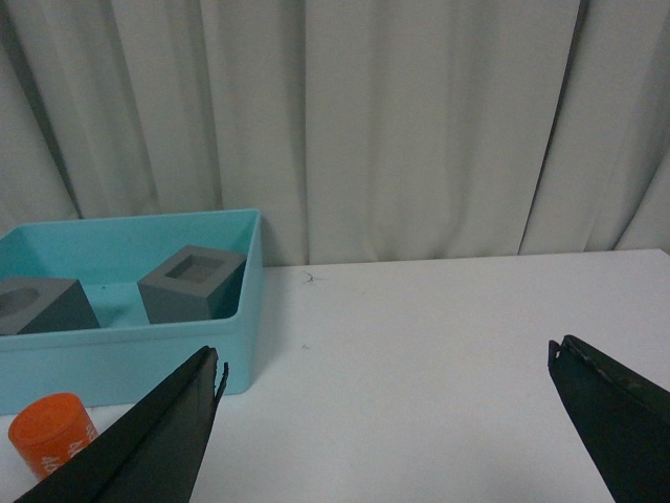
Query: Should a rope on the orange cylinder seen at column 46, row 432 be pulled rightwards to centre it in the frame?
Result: yes
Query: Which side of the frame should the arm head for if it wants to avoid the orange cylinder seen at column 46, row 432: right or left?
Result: right
